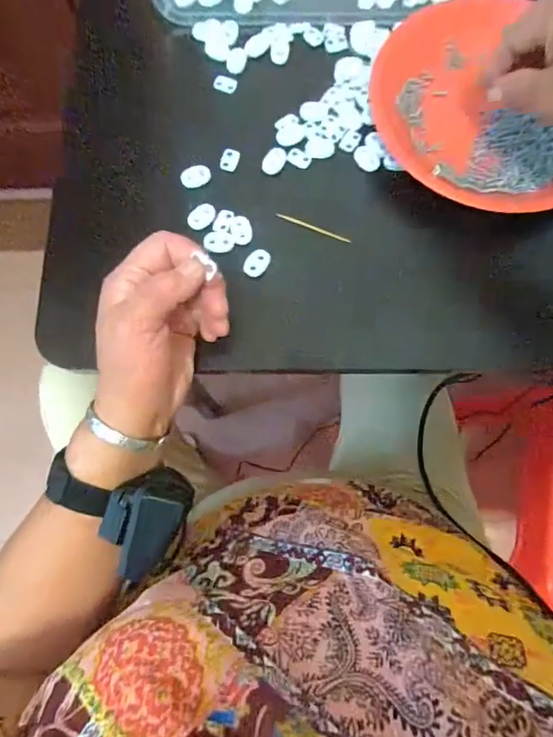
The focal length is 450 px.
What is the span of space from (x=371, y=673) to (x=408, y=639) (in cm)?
2.1

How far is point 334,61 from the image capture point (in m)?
0.382

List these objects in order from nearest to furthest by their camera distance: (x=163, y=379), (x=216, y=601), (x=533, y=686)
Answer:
(x=533, y=686), (x=216, y=601), (x=163, y=379)

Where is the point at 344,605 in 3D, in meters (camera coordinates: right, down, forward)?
(0.033, 0.116, 0.219)

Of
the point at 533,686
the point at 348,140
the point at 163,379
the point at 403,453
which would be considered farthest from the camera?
the point at 403,453

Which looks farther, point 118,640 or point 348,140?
point 348,140

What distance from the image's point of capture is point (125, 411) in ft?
0.868

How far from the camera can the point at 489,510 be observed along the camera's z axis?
663 mm

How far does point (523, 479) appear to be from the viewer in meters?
0.634

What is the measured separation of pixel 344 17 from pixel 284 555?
1.429 ft

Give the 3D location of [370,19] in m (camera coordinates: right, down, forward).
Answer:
(0.081, -0.299, 0.386)

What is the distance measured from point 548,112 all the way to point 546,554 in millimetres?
537

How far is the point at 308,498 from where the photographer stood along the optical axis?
360mm

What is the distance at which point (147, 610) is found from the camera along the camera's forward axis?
0.766 ft

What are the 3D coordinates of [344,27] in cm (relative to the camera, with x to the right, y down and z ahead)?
(5.8, -29.4, 38.7)

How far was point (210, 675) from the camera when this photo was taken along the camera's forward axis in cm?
19.3

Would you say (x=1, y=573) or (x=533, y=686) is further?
(x=1, y=573)

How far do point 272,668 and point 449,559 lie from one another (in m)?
0.136

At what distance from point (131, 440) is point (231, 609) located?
11.1 centimetres

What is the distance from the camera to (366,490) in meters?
0.391

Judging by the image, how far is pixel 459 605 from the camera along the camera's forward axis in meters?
0.212

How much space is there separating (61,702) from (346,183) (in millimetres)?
369
